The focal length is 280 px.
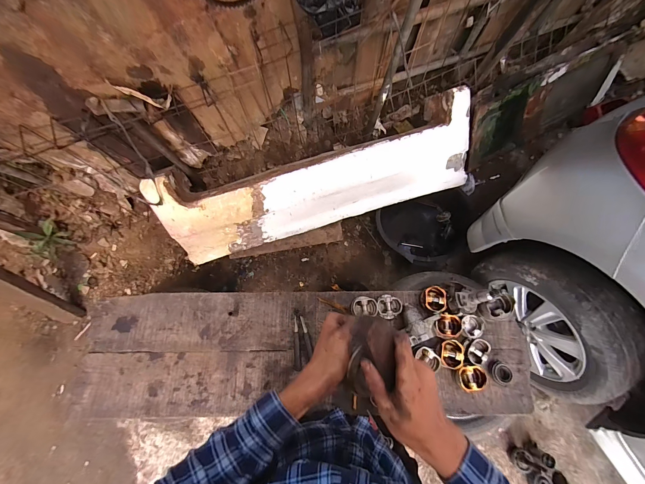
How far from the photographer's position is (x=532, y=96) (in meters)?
1.325

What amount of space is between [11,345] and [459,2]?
2319 millimetres

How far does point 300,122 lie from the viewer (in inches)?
50.11

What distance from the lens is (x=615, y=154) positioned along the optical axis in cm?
72.2

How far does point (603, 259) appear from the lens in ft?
2.348

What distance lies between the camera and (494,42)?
1.204 m

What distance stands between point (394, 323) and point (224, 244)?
0.798 meters

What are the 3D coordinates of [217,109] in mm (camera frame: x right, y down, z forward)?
(-370, -463, 968)

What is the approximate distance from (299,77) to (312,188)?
417 mm

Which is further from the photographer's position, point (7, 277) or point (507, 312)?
point (7, 277)

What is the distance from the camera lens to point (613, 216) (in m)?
0.705

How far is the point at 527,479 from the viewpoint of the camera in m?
1.101

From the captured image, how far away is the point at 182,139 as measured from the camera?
1062 mm

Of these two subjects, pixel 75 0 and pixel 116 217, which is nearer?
pixel 75 0

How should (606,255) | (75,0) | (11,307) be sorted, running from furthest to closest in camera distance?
(11,307)
(606,255)
(75,0)

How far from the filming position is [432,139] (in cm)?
116.1

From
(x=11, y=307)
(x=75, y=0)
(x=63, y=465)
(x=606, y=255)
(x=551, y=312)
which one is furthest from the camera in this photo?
(x=11, y=307)

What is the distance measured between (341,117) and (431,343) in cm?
109.2

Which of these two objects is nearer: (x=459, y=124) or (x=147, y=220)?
(x=459, y=124)

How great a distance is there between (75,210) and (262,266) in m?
0.833

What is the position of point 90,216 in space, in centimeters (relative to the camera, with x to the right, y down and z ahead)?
(-103.2, -11.6, 123.1)

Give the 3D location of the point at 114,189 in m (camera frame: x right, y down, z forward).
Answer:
(-0.890, -0.226, 1.183)

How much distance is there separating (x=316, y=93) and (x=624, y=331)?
1.316 meters
